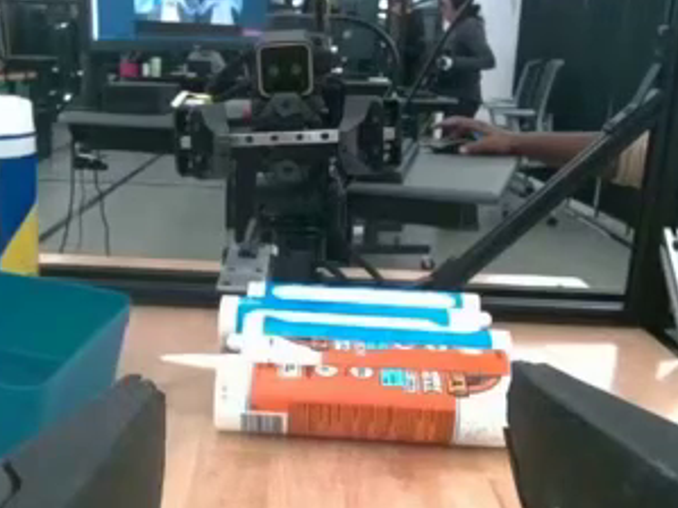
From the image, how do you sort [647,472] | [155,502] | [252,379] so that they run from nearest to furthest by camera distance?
[647,472], [155,502], [252,379]

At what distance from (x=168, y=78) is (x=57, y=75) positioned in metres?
4.190

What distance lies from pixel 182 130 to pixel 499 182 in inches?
30.83

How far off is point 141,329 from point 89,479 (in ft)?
2.091

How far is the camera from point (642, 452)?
7.7cm

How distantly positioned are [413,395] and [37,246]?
40.0 centimetres

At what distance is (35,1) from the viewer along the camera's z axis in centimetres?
498.0

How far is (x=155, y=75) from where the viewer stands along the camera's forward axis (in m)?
1.352

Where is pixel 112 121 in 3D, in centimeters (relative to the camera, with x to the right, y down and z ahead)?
(-40.0, -23.3, 125.6)

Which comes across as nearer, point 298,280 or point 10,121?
point 10,121

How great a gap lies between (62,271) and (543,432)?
30.83 inches

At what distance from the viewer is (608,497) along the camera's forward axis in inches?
3.22

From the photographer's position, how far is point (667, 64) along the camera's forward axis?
73.0 cm

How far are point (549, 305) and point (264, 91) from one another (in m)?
0.385

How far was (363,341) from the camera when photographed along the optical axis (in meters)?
0.531

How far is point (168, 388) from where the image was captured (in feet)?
1.860

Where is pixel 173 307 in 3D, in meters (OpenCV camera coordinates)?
(-0.172, 0.055, 0.744)

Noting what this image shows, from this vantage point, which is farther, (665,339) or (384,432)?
(665,339)

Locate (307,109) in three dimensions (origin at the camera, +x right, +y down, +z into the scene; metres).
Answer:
(-0.027, -0.115, 0.587)

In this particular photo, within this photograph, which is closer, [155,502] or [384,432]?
[155,502]

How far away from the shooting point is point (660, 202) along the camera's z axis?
0.756 meters

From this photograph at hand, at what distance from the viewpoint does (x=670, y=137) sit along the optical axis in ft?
2.428

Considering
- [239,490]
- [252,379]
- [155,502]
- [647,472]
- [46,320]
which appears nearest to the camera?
[647,472]
